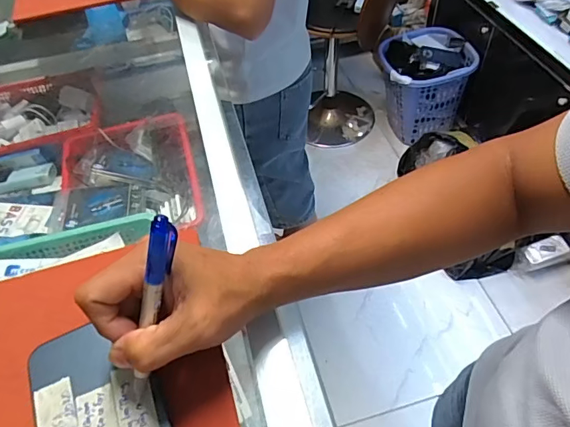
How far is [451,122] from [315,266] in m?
1.602

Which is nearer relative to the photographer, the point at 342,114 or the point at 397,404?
the point at 397,404

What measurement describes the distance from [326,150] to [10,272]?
1.428m

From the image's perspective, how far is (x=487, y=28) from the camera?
4.894ft

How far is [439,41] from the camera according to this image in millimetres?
1648

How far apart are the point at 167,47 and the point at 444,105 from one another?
115.8 centimetres

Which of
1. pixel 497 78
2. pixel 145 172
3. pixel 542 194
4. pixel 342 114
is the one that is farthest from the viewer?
pixel 342 114

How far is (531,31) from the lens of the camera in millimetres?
1318

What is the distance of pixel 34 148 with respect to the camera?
77.7 centimetres

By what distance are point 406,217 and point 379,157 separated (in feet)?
5.141

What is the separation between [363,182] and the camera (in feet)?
5.949

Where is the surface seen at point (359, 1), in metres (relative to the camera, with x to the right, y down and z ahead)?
(0.245, -0.699, 1.485)

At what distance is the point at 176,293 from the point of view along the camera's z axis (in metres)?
0.279

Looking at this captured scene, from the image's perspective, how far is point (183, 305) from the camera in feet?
0.906

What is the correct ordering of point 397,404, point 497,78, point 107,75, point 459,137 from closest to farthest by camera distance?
point 107,75
point 397,404
point 459,137
point 497,78

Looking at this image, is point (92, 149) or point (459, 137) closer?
point (92, 149)

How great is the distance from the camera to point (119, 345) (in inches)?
10.79

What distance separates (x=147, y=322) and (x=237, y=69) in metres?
0.629

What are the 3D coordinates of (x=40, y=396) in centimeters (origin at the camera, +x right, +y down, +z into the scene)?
(-16.1, 12.0, 30.7)

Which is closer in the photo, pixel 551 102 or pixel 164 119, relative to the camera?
pixel 164 119

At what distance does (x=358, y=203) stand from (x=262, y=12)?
35.6 cm

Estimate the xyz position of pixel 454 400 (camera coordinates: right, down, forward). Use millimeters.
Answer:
(251, 276, 700)

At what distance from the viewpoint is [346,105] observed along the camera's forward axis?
1949mm
